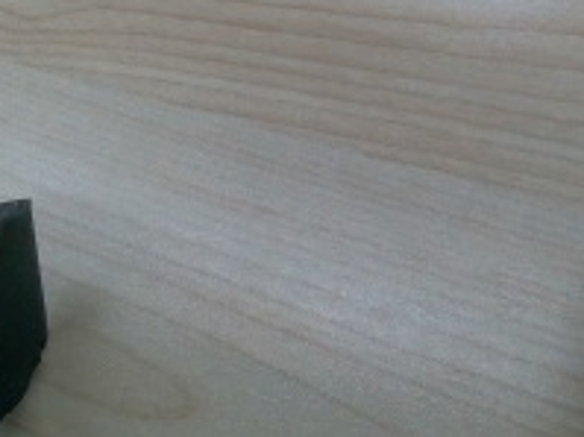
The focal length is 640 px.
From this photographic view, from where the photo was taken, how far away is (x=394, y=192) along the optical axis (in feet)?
0.354

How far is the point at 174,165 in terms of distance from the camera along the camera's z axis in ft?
0.360

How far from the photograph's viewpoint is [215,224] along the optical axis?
0.347 ft

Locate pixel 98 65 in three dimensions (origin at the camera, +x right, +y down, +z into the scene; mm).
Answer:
(-36, -29, 118)

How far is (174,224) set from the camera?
0.106 m

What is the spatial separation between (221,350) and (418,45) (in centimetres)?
6.7

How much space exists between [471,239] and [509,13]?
0.049 meters

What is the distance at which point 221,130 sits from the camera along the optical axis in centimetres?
11.3

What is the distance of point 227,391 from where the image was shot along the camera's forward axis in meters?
0.095

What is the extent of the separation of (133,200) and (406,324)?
4.9cm

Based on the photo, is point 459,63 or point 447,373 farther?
point 459,63

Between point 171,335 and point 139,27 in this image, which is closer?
point 171,335

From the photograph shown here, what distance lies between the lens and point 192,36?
0.121 metres

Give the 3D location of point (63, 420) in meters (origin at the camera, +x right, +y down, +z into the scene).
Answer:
(-0.033, 0.029, 0.094)

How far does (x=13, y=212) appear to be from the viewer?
0.078 m

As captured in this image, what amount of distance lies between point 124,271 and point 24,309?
2.3 cm

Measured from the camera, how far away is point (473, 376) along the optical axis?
9.6 cm

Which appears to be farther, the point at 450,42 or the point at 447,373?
the point at 450,42

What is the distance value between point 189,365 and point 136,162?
0.119ft

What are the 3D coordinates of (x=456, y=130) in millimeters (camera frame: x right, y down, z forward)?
(29, -16, 113)
